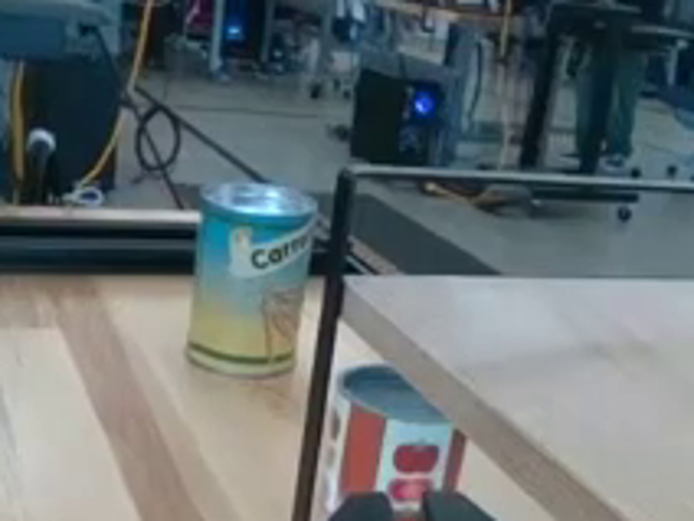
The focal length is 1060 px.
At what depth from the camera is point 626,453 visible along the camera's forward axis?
8.96 inches

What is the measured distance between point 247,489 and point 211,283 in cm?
17.3

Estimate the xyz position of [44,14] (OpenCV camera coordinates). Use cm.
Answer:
(-39.6, -31.7, 138.8)

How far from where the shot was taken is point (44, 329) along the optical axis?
2.081 feet

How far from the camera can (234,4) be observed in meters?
4.383

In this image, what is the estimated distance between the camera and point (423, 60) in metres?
4.340

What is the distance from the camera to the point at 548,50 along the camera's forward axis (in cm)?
427.3

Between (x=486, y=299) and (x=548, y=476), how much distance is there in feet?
0.360

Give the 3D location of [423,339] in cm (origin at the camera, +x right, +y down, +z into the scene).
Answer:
(2.0, 2.1, 28.2)

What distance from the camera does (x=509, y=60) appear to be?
14.128 ft

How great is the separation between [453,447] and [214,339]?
0.639 feet

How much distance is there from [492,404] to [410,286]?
0.088 meters

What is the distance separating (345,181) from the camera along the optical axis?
31.8cm

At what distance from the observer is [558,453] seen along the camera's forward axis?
224 mm

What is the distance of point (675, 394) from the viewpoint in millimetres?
265

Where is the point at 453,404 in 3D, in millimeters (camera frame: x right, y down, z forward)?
(26, 36, 260)

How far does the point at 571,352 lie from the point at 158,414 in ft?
0.976
